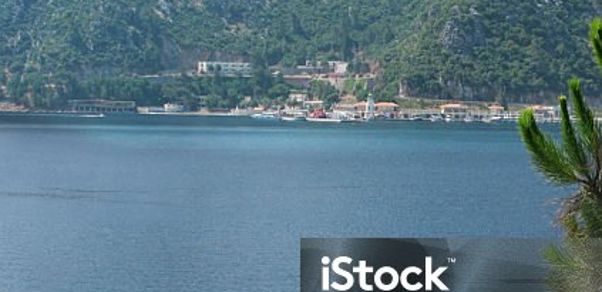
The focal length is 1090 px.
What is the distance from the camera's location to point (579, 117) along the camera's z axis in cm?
639

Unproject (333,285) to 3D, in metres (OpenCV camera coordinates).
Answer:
(0.12, 0.52, 4.13)

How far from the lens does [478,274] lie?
509 centimetres

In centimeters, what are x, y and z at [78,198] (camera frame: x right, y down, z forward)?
(-852, 202, 4142)

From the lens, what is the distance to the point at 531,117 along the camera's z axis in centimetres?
621

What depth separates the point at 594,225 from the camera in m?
6.64

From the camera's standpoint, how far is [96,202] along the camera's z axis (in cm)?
4006

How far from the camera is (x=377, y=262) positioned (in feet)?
14.5

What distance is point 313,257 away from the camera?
15.2 ft

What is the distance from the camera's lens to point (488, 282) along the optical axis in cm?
531

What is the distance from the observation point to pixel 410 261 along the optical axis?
4.57m
